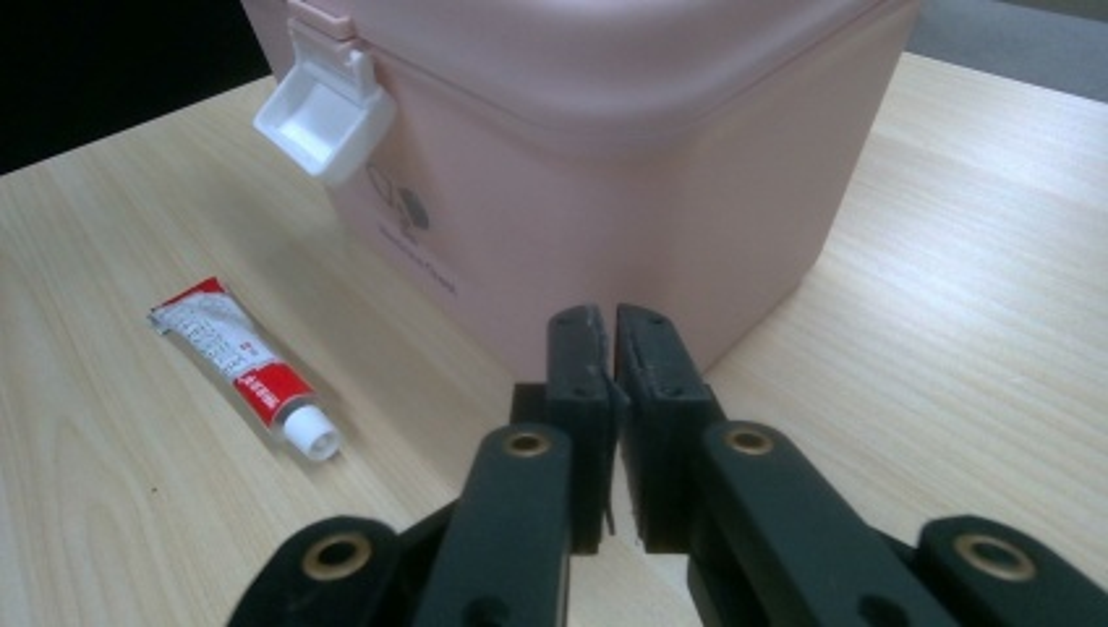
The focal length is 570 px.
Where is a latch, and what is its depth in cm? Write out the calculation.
Location: (320, 111)
Endpoints: (299, 162), (352, 46)
Apparent size = √((352 - 299)² + (162 - 46)²) = 128 px
Actual size ≈ 3.6 cm
Depth = focal length × actual size / apparent size = 570 × 3.6 / 128 = 16.0 cm
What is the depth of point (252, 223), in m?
0.309
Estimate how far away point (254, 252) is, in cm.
29.2
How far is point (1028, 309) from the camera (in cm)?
23.6
